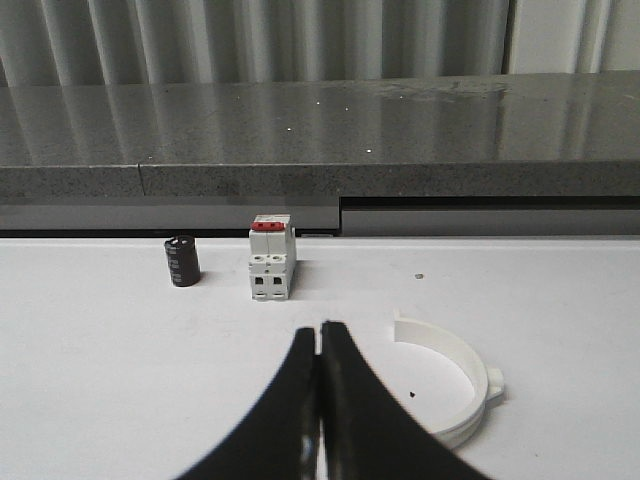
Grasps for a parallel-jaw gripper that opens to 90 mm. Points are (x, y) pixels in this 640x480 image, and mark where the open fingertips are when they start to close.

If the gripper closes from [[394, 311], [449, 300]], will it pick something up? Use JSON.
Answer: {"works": false, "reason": "misses"}

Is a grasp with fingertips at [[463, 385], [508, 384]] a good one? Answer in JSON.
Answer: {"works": true}

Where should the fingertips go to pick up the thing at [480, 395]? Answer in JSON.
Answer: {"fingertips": [[431, 370], [498, 358]]}

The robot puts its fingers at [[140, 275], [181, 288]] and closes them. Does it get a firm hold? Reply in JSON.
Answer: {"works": false, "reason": "misses"}

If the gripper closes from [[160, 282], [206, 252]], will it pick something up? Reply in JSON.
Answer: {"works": true}

